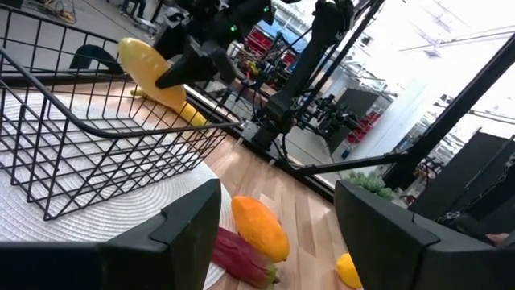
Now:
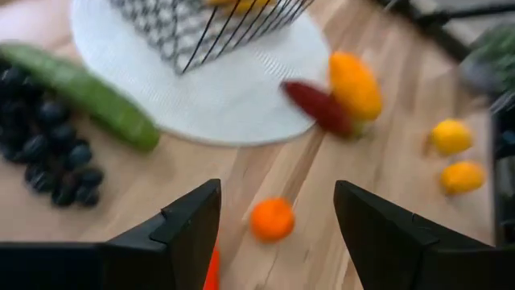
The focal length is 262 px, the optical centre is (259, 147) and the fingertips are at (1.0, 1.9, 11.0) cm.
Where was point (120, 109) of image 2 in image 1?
out of view
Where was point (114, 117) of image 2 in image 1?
out of view
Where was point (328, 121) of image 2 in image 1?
[240, 266]
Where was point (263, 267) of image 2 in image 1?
out of view
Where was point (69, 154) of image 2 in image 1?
out of view
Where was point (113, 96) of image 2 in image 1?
out of view
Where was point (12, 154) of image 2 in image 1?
out of view
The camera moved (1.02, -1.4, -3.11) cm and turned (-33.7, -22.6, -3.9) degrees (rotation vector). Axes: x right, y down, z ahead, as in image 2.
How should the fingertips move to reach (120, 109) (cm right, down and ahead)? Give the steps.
Same point in image 1: out of view, so can't triangulate
Estimated depth: about 24.0 cm
Right of the camera: about -12.9 cm
Down from the camera: about -3.5 cm
From the fingertips = (right, down, depth) - fingertips = (-12.9, -3.5, 24.0) - (1.0, 1.9, 11.0) = (-13.9, -5.4, 13.0) cm
Between the fingers? no
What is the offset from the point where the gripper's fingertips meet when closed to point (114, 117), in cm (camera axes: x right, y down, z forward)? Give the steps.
Same point in image 1: out of view, so can't triangulate
Estimated depth: about 23.4 cm
Right of the camera: about -13.1 cm
Down from the camera: about -2.7 cm
From the fingertips = (right, down, depth) - fingertips = (-13.1, -2.7, 23.4) - (1.0, 1.9, 11.0) = (-14.1, -4.6, 12.4) cm
Between the fingers? no
